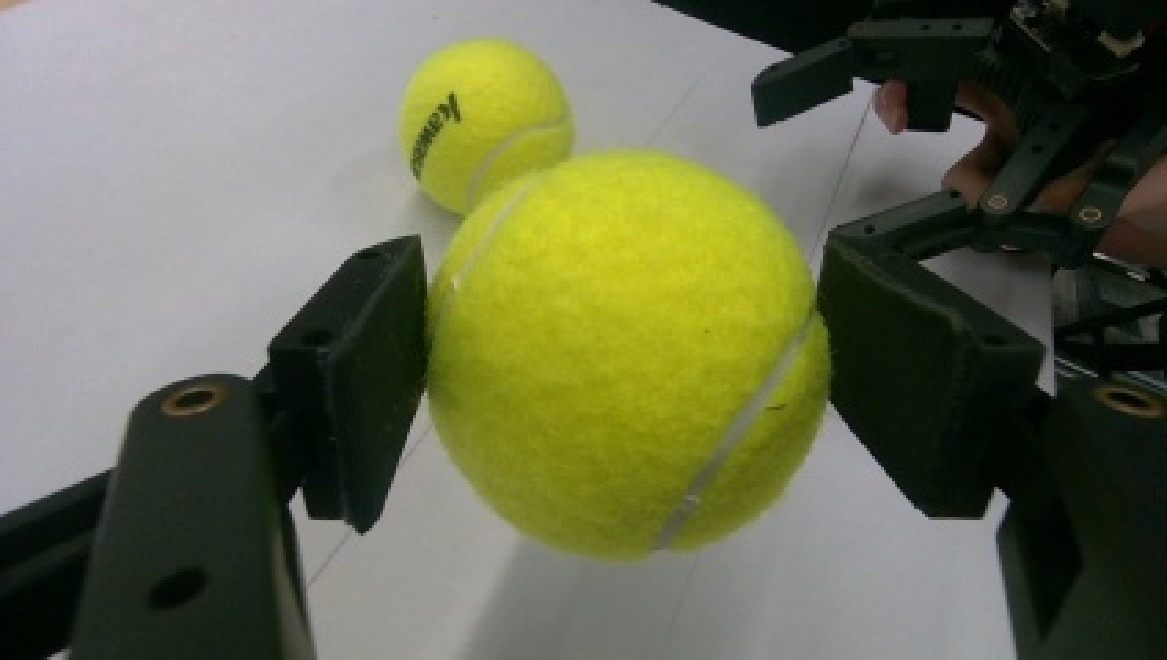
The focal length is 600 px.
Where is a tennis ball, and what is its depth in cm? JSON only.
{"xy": [626, 334], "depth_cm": 8.6}
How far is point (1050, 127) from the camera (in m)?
0.188
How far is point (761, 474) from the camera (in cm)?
9.3
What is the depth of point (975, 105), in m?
0.243
